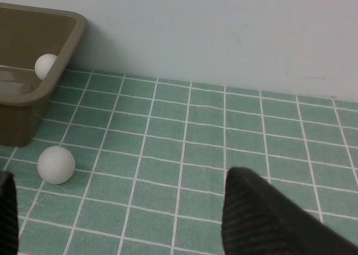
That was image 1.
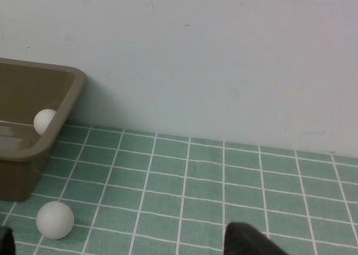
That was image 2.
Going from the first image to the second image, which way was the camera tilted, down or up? up
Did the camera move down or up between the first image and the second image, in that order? up
